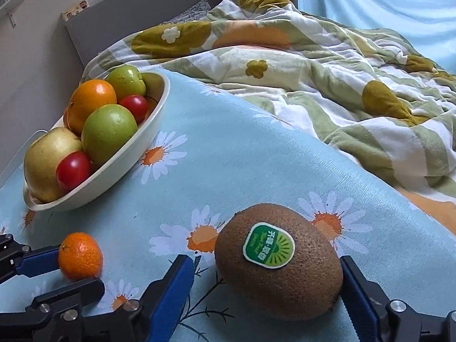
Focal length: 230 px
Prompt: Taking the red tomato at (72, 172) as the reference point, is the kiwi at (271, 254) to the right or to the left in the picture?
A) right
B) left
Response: A

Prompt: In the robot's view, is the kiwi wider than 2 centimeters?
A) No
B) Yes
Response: B

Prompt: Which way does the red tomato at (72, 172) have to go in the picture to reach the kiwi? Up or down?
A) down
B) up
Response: A

